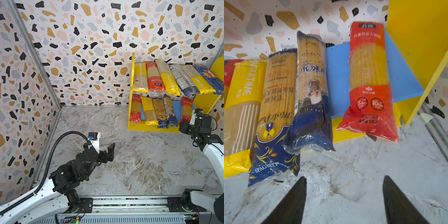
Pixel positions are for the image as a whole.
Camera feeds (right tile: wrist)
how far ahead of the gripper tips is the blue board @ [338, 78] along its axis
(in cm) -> Approx. 22.0 cm.
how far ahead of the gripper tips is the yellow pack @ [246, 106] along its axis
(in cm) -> Approx. 15.6 cm.
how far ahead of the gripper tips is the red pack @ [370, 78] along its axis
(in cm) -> Approx. 15.3 cm.
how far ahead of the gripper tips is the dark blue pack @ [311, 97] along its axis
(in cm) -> Approx. 14.5 cm.
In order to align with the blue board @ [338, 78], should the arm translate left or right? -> Left.
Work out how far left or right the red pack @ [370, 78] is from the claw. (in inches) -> 1.8 in right.
